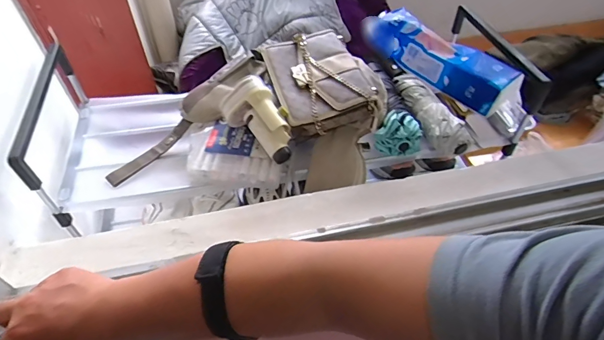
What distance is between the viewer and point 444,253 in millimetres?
271

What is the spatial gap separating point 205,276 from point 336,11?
5.504 feet

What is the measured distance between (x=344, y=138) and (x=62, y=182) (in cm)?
48.3

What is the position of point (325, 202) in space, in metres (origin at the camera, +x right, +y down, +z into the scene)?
(0.036, 0.051, 0.597)

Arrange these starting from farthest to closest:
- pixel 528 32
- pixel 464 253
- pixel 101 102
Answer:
pixel 528 32 → pixel 101 102 → pixel 464 253

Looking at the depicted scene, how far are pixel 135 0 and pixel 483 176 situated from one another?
1646mm

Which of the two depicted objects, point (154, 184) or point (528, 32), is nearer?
point (154, 184)

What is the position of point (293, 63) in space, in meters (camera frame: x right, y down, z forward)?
(-0.015, -0.197, 0.719)

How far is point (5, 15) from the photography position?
62.4 centimetres

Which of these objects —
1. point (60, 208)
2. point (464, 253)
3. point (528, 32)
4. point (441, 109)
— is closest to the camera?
point (464, 253)

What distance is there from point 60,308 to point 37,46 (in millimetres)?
551

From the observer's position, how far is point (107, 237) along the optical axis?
555 millimetres

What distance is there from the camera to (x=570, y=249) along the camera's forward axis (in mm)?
227

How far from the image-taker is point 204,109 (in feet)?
2.328

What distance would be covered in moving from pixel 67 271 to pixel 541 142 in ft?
3.686

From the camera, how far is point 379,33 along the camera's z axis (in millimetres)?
825

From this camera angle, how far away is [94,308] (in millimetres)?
343

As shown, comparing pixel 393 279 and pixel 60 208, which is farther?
pixel 60 208

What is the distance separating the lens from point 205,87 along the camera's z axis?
72.9cm

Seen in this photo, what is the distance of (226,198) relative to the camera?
0.779 metres

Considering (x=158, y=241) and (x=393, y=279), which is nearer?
(x=393, y=279)

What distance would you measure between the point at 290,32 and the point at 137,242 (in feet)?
4.292

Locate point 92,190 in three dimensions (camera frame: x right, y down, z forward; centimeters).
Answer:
(-35.2, 3.4, 65.2)
